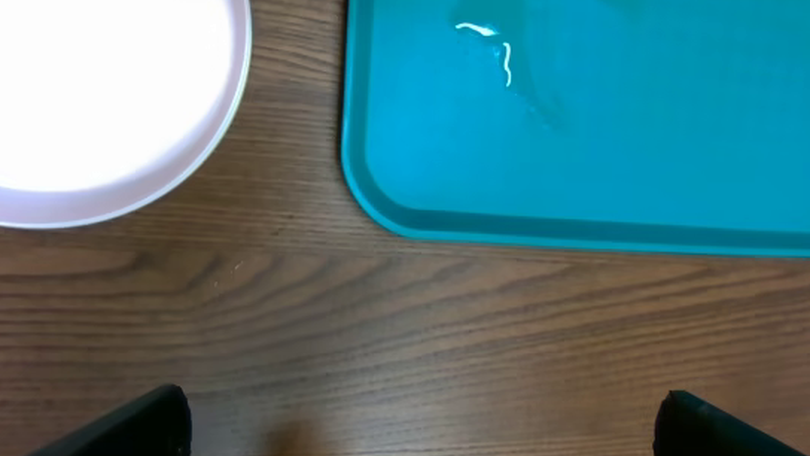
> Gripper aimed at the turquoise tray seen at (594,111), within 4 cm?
Nope.
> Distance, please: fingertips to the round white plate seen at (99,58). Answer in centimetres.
23.6 cm.
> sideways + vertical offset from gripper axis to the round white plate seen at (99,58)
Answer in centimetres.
Left: 15.4 cm, then up: 5.0 cm.
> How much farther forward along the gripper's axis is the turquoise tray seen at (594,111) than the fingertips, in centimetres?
22.9 cm.
